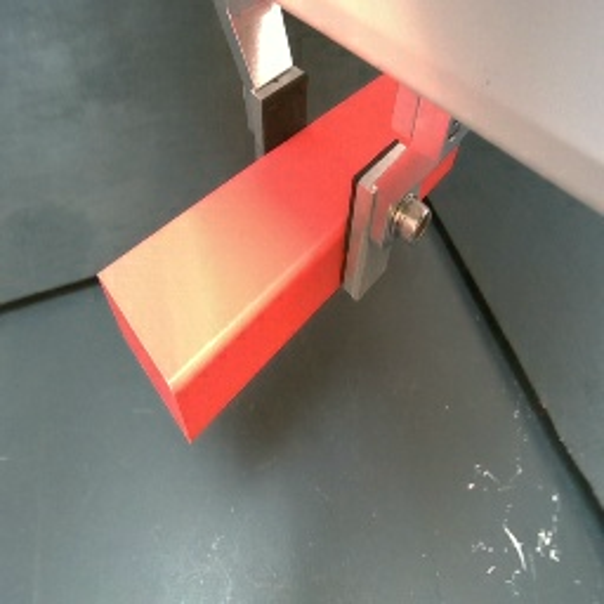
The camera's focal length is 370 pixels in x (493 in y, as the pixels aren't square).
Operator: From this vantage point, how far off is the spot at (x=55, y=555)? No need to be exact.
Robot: about 17 cm
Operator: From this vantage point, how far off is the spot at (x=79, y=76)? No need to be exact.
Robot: about 20 cm
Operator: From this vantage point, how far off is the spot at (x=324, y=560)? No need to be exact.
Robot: about 17 cm
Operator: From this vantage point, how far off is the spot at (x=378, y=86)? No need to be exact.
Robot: about 17 cm
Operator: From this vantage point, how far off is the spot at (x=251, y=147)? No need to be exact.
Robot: about 23 cm
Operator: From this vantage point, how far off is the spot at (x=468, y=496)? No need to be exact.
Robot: about 18 cm
